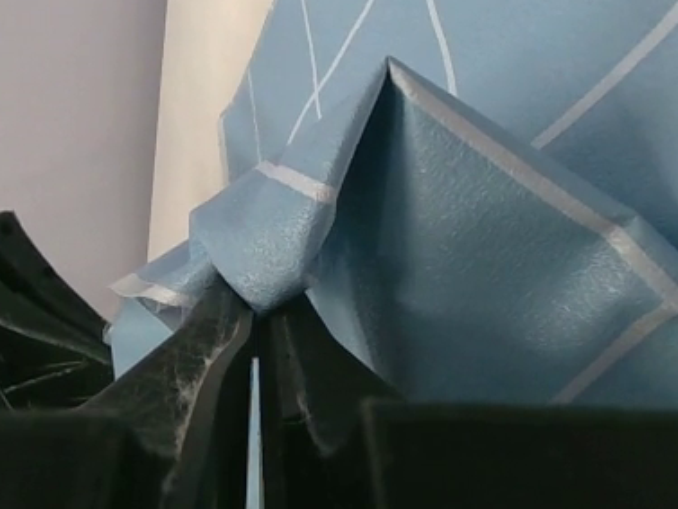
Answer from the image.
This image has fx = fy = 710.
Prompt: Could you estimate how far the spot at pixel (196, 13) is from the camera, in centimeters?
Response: 51.0

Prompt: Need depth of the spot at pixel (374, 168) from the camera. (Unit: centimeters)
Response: 12.6

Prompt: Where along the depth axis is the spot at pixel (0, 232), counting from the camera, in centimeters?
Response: 34.9

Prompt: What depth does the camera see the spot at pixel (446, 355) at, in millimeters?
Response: 134

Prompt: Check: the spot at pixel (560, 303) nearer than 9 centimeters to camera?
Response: No

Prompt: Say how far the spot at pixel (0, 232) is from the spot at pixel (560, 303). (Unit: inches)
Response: 12.2

